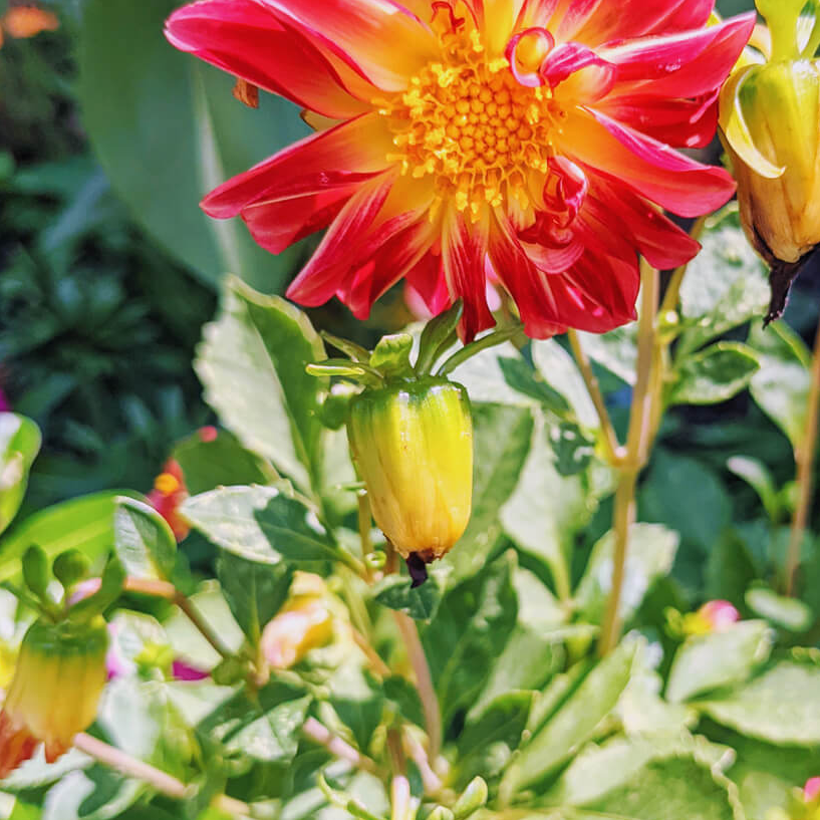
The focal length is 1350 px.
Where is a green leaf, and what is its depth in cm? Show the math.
Position in the image: (264, 378)
Endpoints: (231, 277), (310, 492)
Size in pixels = sqrt((310 - 231)^2 + (492 - 277)^2) = 229 px
True size: about 4.1 cm
Depth = focal length * true size / size in pixels = 1350 * 4.1 / 229 = 24.2 cm
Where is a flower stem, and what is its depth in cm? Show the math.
Position in the image: (636, 447)
Endpoints: (607, 653), (654, 270)
Size in pixels = sqrt((654 - 607)^2 + (653 - 270)^2) = 386 px
True size: about 6.4 cm
Depth = focal length * true size / size in pixels = 1350 * 6.4 / 386 = 22.4 cm
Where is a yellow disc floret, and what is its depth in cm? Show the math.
Position in the image: (474, 130)
Endpoints: (436, 60), (529, 222)
Size in pixels = sqrt((529 - 436)^2 + (222 - 60)^2) = 187 px
True size: about 2.5 cm
Depth = focal length * true size / size in pixels = 1350 * 2.5 / 187 = 18.0 cm
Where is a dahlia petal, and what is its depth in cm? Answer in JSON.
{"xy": [329, 6], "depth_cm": 16.5}
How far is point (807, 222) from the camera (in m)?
0.167
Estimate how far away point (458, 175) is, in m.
0.180
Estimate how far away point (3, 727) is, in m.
0.188
